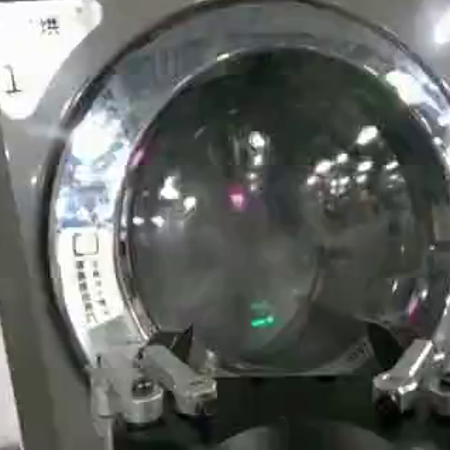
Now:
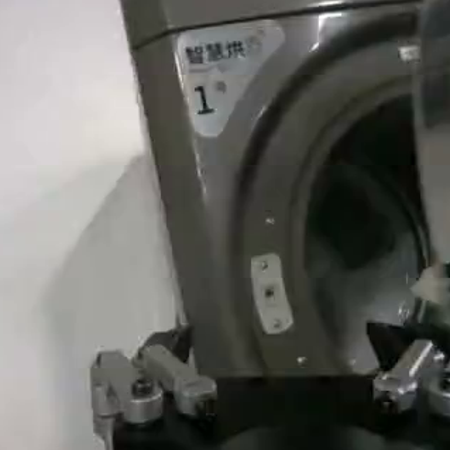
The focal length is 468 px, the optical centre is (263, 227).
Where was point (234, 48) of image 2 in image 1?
[49, 25]
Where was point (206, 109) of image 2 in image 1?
[15, 88]
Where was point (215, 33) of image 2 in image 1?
[28, 7]
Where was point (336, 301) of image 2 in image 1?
[152, 283]
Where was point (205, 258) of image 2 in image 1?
[14, 240]
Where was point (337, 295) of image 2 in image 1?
[154, 277]
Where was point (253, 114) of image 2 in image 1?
[65, 96]
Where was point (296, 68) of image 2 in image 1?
[115, 49]
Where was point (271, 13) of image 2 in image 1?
out of view
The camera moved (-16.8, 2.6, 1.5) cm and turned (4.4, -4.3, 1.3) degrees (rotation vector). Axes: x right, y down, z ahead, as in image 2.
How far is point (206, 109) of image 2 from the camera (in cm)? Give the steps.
In image 1: (15, 88)
Lens distortion: small
With the camera's turn undone = (15, 88) rotated by (-4.4, 4.3, -1.3) degrees = (60, 135)
Shift in x = 60 - 206 = -146 px
Pixels from centre = 60 - 263 = -203 px
Depth = (focal length * move right - pixels from centre * move ahead) / shift = (468 * (-16.8) - (-203) * 1.5) / (-146) = (-7862.4 - (-304.5)) / (-146) = -7557.9 / (-146) = 51.8 cm
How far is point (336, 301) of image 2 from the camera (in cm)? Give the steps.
In image 1: (152, 283)
Lens distortion: small
With the camera's turn undone = (152, 283) rotated by (-4.4, 4.3, -1.3) degrees = (189, 321)
Shift in x = 189 - 336 = -147 px
Pixels from centre = 189 - 263 = -74 px
Depth = (focal length * move right - pixels from centre * move ahead) / shift = (468 * (-16.8) - (-74) * 1.5) / (-147) = (-7862.4 - (-111)) / (-147) = -7751.4 / (-147) = 52.7 cm
